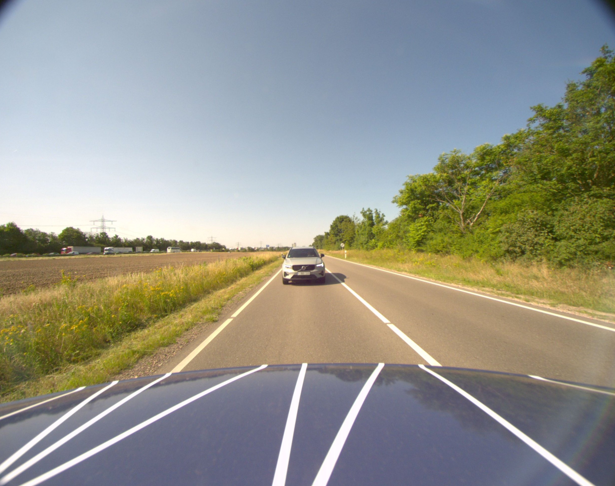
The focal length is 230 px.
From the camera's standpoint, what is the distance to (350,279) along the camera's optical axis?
1138 cm

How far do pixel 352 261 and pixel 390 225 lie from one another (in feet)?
19.1

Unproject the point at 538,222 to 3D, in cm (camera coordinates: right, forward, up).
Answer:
(902, 900, 77)

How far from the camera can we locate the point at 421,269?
46.4 ft

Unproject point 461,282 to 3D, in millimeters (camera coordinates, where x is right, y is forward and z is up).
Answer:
(6508, 9583, -1672)

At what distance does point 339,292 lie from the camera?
8.33 metres

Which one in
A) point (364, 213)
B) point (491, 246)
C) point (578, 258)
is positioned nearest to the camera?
point (578, 258)

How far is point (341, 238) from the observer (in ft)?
173

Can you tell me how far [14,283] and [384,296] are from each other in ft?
55.2

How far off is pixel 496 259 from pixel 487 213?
562 cm

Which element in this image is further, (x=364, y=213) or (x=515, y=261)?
(x=364, y=213)

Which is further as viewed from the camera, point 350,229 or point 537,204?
point 350,229

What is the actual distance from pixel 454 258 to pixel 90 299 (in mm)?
16999

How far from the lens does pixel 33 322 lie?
444 cm

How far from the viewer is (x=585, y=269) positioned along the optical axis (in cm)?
704

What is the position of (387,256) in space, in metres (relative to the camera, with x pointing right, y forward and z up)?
(7.36, 20.90, -1.25)

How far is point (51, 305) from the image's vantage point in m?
5.36

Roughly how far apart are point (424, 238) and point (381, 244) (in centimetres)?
1012

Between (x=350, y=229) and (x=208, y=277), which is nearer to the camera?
(x=208, y=277)

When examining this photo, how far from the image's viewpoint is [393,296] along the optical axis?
7.34 m

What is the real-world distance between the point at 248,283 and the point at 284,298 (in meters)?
3.98

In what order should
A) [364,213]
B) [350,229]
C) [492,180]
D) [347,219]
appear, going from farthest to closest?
[347,219] > [350,229] > [364,213] > [492,180]

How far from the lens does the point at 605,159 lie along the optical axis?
6740mm
